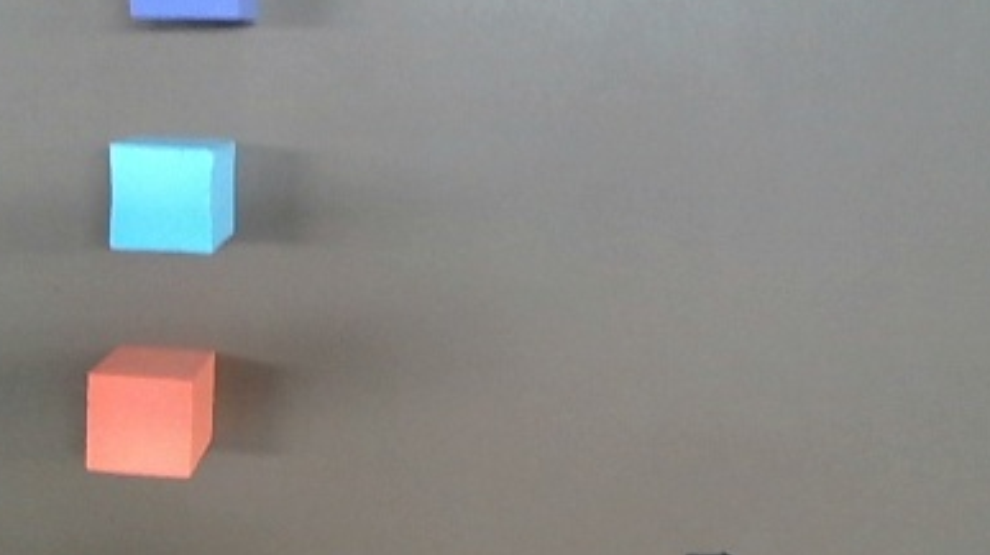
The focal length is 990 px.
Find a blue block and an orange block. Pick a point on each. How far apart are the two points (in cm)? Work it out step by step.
Blue block: at (172, 185), depth ≈ 55.3 cm
Orange block: at (149, 392), depth ≈ 57.4 cm
Gap across the image ≈ 12.1 cm
Depth gap = 57.4 - 55.3 = 2.1 cm
Distance = √(gap across the image² + depth gap²) = √(12.1² + 2.1²) = 12.3 cm
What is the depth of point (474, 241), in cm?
62.3
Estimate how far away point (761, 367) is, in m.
0.640
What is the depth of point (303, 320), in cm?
63.1
